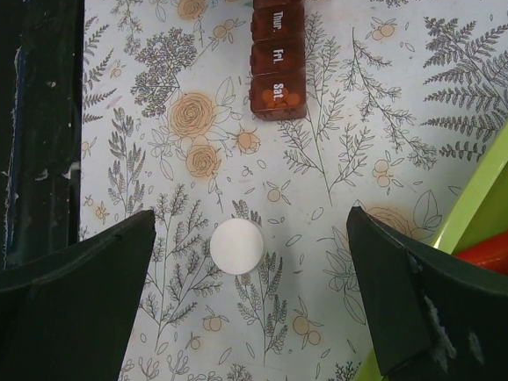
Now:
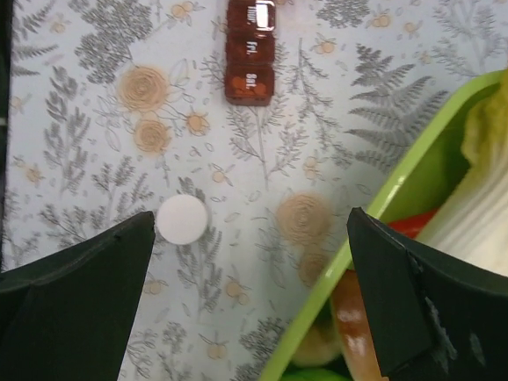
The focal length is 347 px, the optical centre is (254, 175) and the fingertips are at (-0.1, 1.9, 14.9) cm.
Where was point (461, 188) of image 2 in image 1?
out of view
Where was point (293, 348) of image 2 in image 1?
out of view
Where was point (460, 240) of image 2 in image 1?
out of view
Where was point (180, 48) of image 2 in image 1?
[224, 67]
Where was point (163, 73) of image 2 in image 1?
[210, 95]
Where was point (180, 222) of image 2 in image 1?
[235, 248]
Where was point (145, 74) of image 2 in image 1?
[192, 99]
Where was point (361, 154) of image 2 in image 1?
[448, 147]
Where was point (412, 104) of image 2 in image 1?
out of view
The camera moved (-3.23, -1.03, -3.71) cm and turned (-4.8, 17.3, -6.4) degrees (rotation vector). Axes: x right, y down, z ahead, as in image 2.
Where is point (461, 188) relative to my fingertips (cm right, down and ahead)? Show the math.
Match in image 1: out of view, so can't triangulate
Depth ≈ 21.2 cm
Right of the camera ≈ 12.8 cm
Down from the camera ≈ 0.8 cm
Offset = (right, down, depth) − fingertips = (12.8, 0.8, 21.2) − (-0.1, 1.9, 14.9) = (12.9, -1.1, 6.3) cm
Would the fingertips close on that exact spot? no
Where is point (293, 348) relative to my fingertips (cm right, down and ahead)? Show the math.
Match in image 1: out of view, so can't triangulate
Depth ≈ 18.7 cm
Right of the camera ≈ 2.2 cm
Down from the camera ≈ 9.5 cm
Offset = (right, down, depth) − fingertips = (2.2, 9.5, 18.7) − (-0.1, 1.9, 14.9) = (2.3, 7.6, 3.8) cm
Would the fingertips close on that exact spot? no
